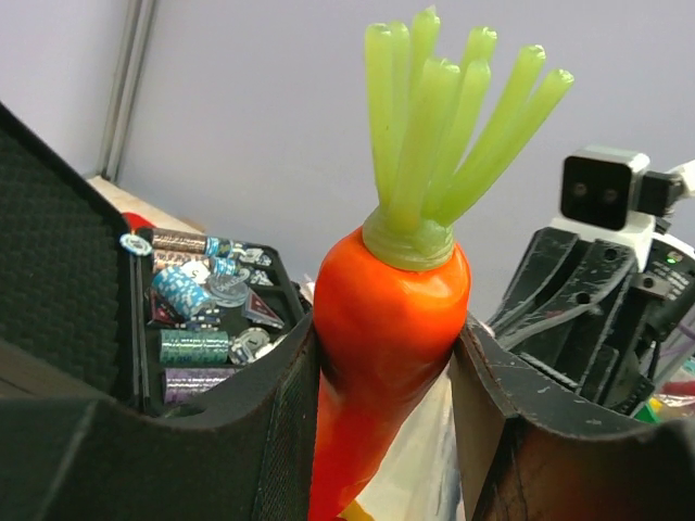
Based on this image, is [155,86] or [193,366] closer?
[193,366]

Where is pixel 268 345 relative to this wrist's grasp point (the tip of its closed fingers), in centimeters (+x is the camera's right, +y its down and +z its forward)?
(-10.8, 8.4, 43.2)

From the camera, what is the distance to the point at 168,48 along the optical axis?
0.797 meters

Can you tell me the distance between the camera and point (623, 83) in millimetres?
613

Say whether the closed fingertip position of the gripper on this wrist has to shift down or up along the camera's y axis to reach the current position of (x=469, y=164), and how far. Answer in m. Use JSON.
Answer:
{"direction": "up", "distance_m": 0.040}

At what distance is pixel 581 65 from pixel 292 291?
51.8 cm

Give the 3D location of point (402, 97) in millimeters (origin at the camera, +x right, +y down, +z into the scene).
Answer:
(11, -33, 94)

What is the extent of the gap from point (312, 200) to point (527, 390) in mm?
753

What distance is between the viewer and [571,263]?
241 millimetres

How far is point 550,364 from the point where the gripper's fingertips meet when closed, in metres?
0.124

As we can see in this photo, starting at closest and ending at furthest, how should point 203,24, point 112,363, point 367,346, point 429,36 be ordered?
point 429,36 < point 367,346 < point 112,363 < point 203,24

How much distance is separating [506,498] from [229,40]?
0.815 m

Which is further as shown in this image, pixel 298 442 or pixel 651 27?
pixel 651 27

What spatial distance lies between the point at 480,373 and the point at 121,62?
890 millimetres

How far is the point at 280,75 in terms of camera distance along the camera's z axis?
2.478 ft

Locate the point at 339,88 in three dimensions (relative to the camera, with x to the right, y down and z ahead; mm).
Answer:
(-11, -268, 734)

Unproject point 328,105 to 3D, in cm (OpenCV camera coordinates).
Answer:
(-2.8, -24.6, 75.1)

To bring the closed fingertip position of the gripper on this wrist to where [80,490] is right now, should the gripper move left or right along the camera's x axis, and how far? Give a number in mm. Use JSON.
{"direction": "left", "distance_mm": 34}

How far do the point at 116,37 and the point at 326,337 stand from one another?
84.0 centimetres

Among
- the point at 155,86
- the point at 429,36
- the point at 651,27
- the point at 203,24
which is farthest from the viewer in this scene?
the point at 155,86

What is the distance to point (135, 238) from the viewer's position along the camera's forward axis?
0.641 meters

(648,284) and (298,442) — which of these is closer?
(298,442)

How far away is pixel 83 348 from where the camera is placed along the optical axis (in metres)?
0.451

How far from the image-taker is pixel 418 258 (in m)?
0.109

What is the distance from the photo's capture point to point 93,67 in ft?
2.533

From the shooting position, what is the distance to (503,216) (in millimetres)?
727

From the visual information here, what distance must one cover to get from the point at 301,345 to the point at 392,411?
40 millimetres
